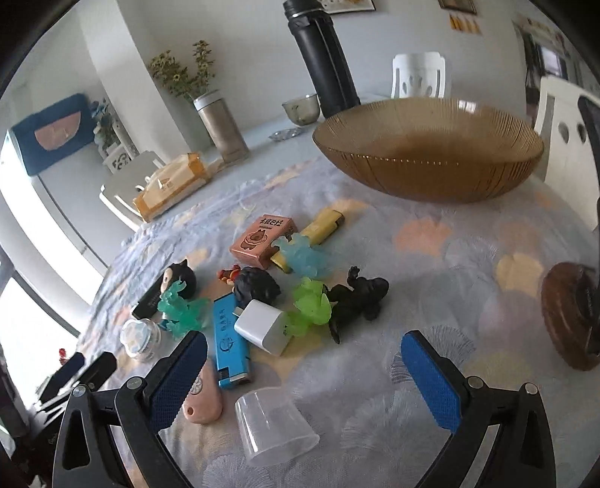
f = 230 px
Could you estimate how far the spot at column 196, row 421 is from the camera?
Approx. 11.3 cm
does the spot at column 351, row 193 sit further than 17 cm away from the lens
Write 1 for yes and 0 for no.
1
Which of the spot at column 253, row 93 and the spot at column 396, row 346 is at the front, depth-wise?
The spot at column 396, row 346
What is the depth value of the spot at column 188, row 234?
Approx. 32.7 cm
Judging from the image, how far is the spot at column 396, row 346 from the spot at column 188, row 234?
Approx. 31.8 cm
Next, the distance between the spot at column 253, row 93 and the spot at column 196, row 421.
Approx. 107.9 cm
